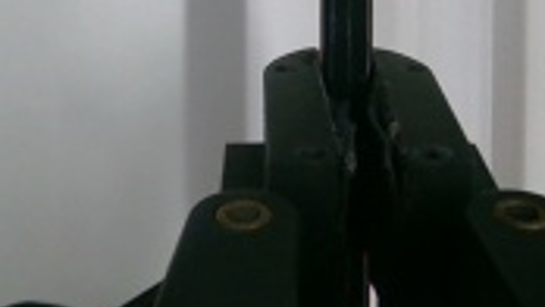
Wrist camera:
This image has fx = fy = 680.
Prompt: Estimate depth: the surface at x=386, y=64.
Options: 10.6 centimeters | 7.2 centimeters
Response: 10.6 centimeters

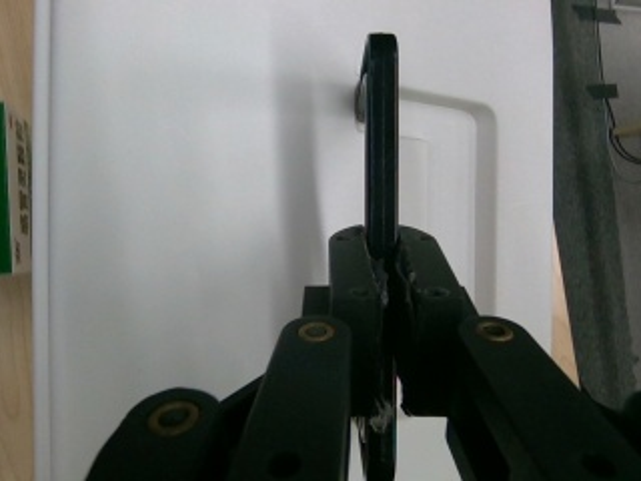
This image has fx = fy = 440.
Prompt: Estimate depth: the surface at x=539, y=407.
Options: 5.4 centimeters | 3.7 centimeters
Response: 5.4 centimeters

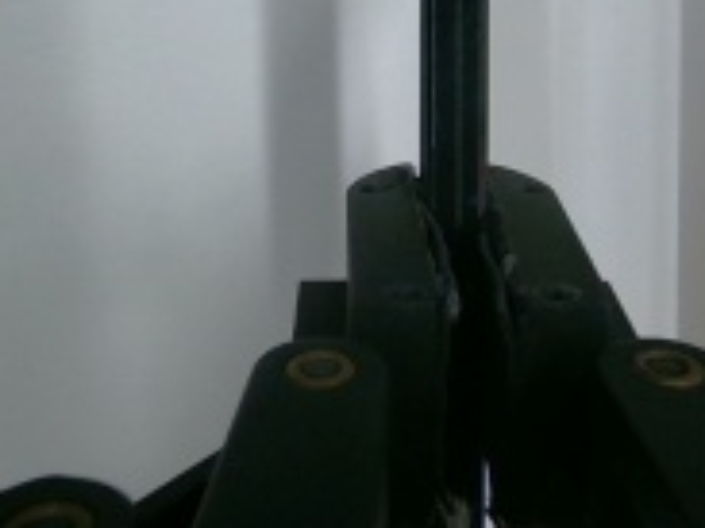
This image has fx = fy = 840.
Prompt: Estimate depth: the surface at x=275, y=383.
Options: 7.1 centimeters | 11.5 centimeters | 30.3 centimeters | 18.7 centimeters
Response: 7.1 centimeters

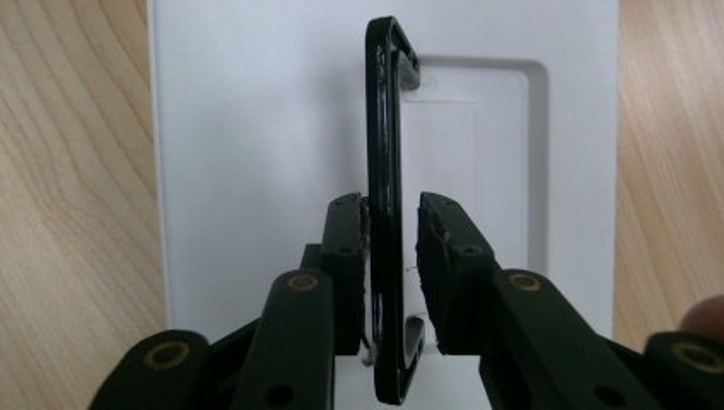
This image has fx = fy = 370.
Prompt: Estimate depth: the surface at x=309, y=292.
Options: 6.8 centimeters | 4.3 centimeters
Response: 6.8 centimeters

